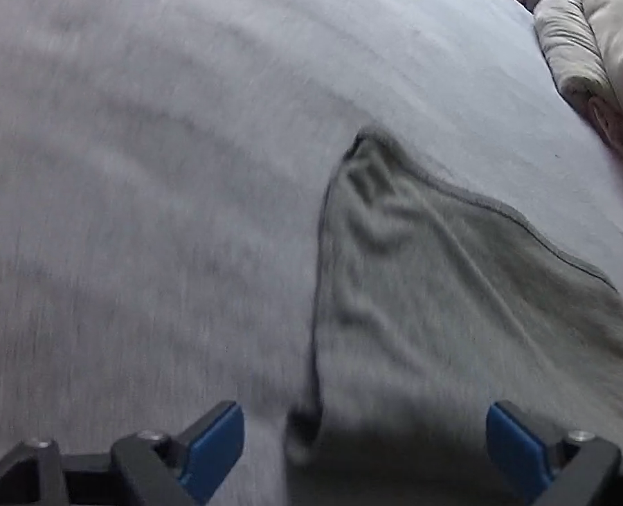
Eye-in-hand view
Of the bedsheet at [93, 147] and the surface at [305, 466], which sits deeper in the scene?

bedsheet at [93, 147]

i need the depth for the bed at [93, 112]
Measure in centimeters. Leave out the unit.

23.1

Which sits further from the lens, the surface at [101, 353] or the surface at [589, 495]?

surface at [101, 353]

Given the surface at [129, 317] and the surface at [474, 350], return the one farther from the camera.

surface at [474, 350]

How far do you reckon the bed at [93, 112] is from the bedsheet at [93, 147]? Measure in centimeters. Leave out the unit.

2.4

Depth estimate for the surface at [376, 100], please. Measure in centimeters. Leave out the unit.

39.1

